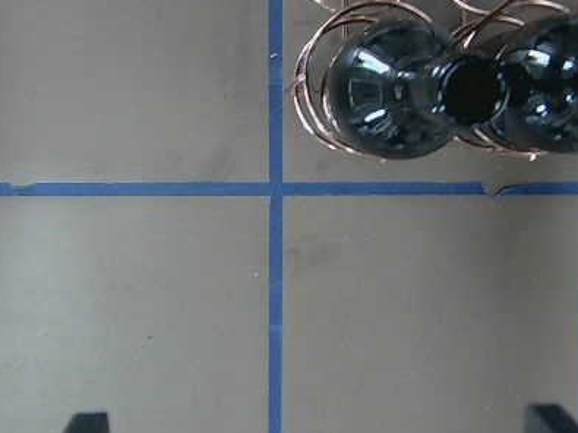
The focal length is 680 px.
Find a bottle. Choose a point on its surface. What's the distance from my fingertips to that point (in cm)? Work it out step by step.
Where the fingertips would meet: pixel (313, 422), depth ≈ 16.0 cm
Bottle: pixel (400, 92), depth ≈ 29.9 cm
Ahead = object depth − fingertip depth = 29.9 − 16.0 = 13.9 cm
Right of the fingertips ≈ 4.8 cm
Down from the fingertips ≈ -9.3 cm
Total distance = √(ahead² + right² + down²) = √(13.9² + 4.8² + (-9.3)²) = 17.4 cm
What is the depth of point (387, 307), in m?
0.503
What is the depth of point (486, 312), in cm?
50.6
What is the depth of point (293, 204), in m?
0.495
